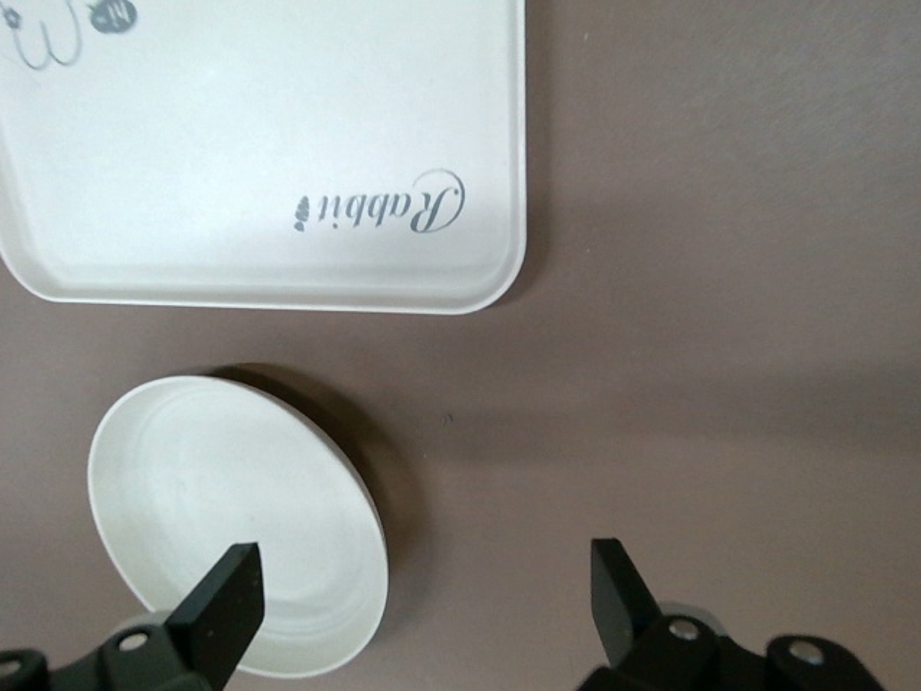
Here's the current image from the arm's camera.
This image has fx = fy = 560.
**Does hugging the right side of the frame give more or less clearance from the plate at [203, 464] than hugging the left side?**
more

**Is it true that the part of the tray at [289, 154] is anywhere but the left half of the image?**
no

